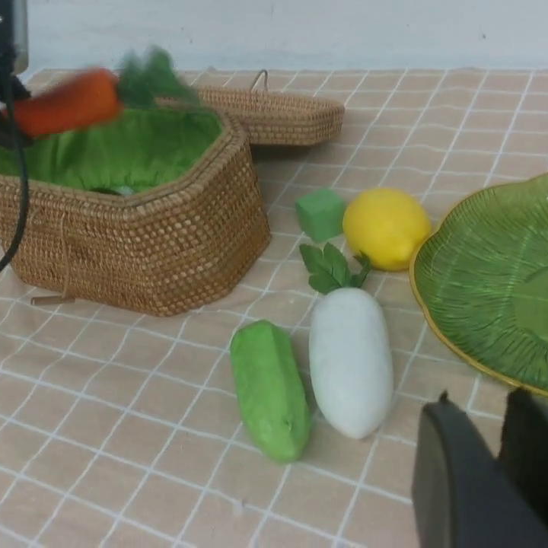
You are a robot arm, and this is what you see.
(1) From the carrot, which vertical direction in the image leads to the light-green cucumber? Say up or down.
Solution: Down.
(2) So the gripper opens to 2 cm. Is the carrot too wide for it? Yes or no?
Solution: Yes.
(3) When the carrot is moved to the light-green cucumber, does it go right or left in the photo?
Solution: Right.
(4) Quick one: the light-green cucumber wider than 8 cm? Yes or no?
Solution: No.
